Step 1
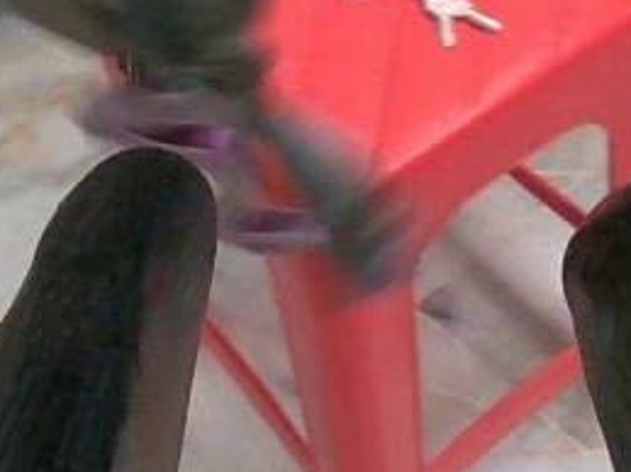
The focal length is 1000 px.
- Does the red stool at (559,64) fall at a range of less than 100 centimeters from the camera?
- Yes.
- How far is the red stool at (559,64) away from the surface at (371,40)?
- Roughly 10.6 centimeters.
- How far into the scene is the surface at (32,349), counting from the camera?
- Roughly 6.7 centimeters.
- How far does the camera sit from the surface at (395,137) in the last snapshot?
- Roughly 51.3 centimeters.
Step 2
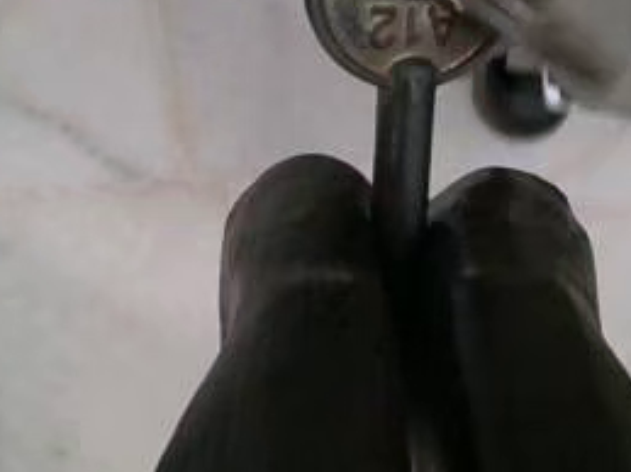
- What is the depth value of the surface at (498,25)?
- Roughly 9.5 centimeters.
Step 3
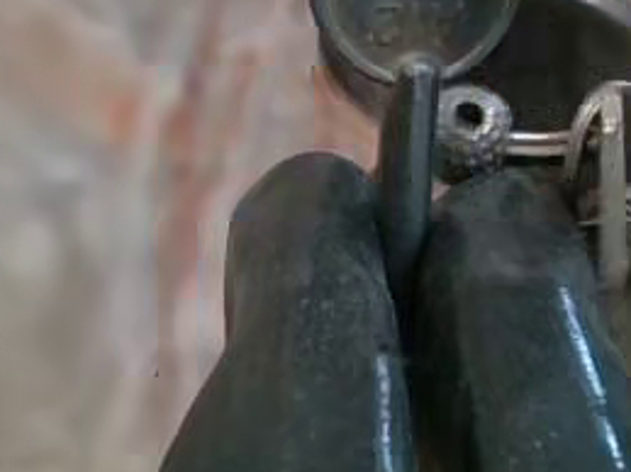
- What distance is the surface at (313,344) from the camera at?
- Roughly 6.7 centimeters.
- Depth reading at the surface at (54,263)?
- Roughly 31.7 centimeters.
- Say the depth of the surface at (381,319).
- Roughly 7.3 centimeters.
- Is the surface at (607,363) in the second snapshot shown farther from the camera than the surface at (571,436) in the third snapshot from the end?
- No.
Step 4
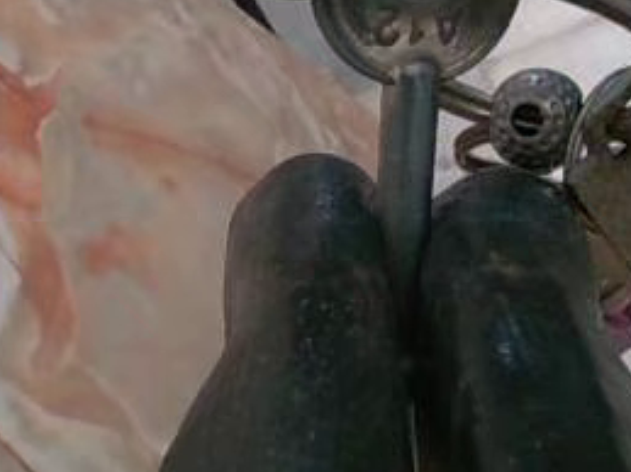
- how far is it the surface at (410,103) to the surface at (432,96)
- Roughly 0.2 centimeters.
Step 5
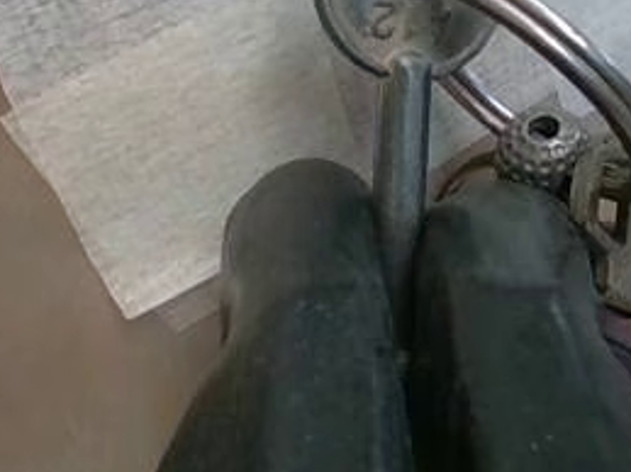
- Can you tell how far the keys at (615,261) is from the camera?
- Roughly 9.5 centimeters.
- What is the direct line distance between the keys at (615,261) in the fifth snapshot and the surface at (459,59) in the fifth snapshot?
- Roughly 3.0 centimeters.
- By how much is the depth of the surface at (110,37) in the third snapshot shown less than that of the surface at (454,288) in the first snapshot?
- 65.4 centimeters.
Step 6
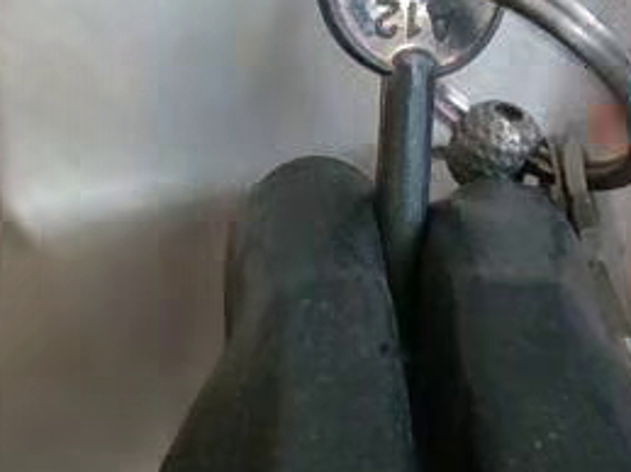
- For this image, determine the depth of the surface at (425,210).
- Roughly 9.8 centimeters.
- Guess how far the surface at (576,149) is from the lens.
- Roughly 10.5 centimeters.
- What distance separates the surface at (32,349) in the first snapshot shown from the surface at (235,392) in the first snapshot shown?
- Roughly 88.9 centimeters.
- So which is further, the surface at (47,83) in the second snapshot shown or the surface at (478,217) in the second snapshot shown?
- The surface at (47,83) in the second snapshot shown.
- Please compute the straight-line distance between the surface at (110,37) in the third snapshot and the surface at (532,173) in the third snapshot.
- Roughly 24.8 centimeters.
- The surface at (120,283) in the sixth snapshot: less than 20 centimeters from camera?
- Yes.
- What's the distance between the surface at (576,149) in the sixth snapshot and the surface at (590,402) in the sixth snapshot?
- Roughly 4.8 centimeters.
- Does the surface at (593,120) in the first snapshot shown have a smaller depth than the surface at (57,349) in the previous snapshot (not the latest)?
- No.
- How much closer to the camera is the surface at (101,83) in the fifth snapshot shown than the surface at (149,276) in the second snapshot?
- 57.2 centimeters.
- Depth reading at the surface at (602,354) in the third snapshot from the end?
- Roughly 7.0 centimeters.
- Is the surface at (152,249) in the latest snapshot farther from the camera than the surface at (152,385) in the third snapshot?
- No.
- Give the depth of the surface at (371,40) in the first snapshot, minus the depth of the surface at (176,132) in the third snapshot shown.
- 18.7 centimeters.
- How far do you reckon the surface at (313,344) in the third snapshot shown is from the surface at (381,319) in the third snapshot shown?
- Roughly 0.8 centimeters.
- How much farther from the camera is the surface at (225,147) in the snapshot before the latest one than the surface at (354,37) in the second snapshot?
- 2.2 centimeters.
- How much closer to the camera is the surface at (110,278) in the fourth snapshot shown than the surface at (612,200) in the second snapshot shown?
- 18.5 centimeters.
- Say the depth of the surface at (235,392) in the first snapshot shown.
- Roughly 94.3 centimeters.
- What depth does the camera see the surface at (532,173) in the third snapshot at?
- Roughly 10.0 centimeters.
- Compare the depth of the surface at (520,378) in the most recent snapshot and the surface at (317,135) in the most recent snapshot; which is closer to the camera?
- The surface at (520,378) in the most recent snapshot.
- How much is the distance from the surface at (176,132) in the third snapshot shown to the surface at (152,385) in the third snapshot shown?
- Roughly 9.8 centimeters.
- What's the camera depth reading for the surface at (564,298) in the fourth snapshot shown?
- Roughly 7.6 centimeters.
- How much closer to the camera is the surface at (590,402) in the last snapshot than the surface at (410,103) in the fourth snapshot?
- 3.0 centimeters.
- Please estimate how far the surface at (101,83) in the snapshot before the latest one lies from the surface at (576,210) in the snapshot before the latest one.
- Roughly 5.2 centimeters.
